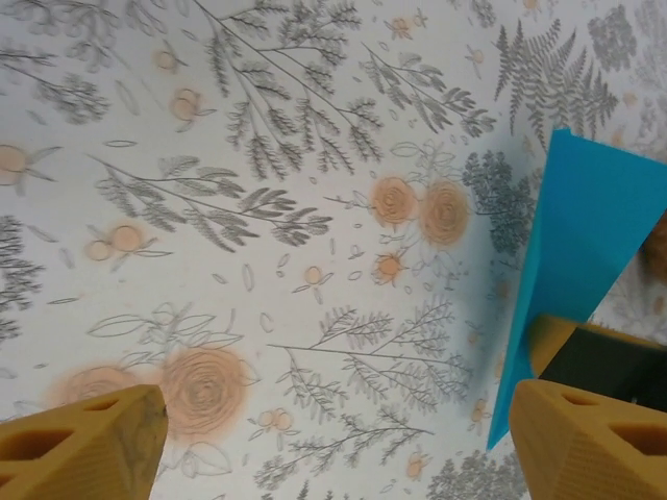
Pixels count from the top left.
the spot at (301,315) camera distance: 8.4in
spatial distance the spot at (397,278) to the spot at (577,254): 4.1in
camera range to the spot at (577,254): 9.2in
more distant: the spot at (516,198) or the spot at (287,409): the spot at (516,198)
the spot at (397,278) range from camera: 9.6in
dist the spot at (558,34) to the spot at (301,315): 11.0in
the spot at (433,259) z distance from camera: 10.1in
